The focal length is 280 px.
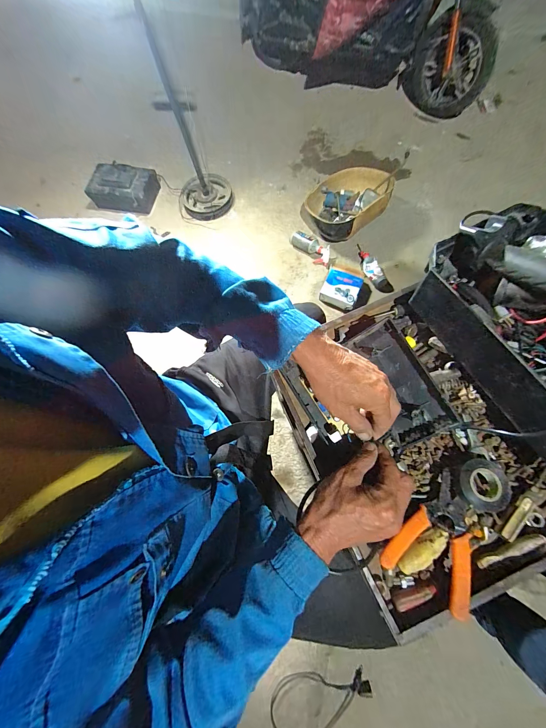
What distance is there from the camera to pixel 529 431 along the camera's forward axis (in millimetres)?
333

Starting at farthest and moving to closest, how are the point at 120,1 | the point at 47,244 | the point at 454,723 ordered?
the point at 120,1, the point at 454,723, the point at 47,244

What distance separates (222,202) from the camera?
142.3cm

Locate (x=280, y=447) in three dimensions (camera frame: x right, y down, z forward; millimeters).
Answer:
(27, 321, 1075)

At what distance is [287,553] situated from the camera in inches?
11.45

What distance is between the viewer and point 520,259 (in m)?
0.332

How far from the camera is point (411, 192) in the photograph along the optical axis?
1403 millimetres

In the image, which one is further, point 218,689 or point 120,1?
point 120,1

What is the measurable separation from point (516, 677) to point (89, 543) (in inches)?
48.05

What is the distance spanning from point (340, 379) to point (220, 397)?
31.9cm

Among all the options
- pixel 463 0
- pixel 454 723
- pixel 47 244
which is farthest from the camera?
pixel 463 0

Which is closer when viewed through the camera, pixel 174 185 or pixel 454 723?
pixel 454 723

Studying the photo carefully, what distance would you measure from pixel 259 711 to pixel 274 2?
9.675 feet

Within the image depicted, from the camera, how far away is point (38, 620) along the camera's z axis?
0.163 m

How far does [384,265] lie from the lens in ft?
4.398

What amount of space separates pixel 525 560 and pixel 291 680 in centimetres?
93.6

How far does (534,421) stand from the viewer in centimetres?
32.4

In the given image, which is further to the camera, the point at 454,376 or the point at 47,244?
the point at 454,376

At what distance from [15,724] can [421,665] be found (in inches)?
45.34

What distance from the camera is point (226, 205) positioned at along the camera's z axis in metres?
1.425

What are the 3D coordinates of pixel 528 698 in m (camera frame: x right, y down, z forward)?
(0.679, 0.890, 0.740)

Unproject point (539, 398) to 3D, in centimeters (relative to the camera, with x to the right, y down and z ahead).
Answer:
(29.4, 3.8, 30.6)

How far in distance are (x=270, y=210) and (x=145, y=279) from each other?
1347 mm
